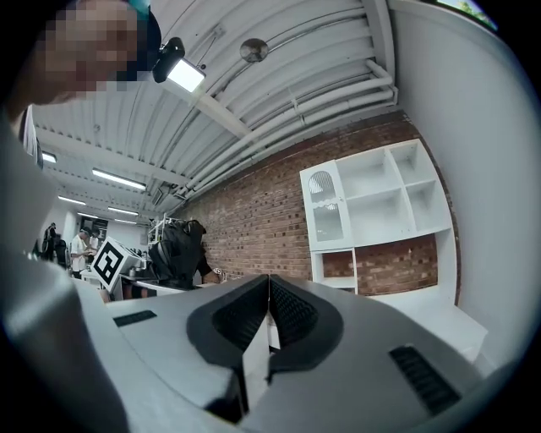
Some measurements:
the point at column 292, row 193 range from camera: 1.4 metres.
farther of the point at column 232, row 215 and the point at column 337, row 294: The point at column 232, row 215.
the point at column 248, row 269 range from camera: 1.5 metres.
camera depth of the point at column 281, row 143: 1.4 metres.
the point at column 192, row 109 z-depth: 1.1 metres.
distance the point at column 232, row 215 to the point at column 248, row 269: 0.8 metres.
